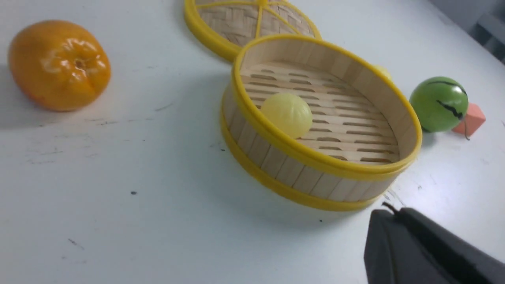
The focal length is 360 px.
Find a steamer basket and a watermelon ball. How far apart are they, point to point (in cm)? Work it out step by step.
Steamer basket: at (332, 169), depth ≈ 32.5 cm
Watermelon ball: at (439, 98), depth ≈ 48.0 cm
Difference across the image ≈ 19.6 cm
Depth difference = 48.0 - 32.5 = 15.5 cm
Straight-line distance = √(difference across the image² + depth difference²) = √(19.6² + 15.5²) = 25.0 cm
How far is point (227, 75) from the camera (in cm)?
47.5
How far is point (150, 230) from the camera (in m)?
0.29
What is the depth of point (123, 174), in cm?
31.9
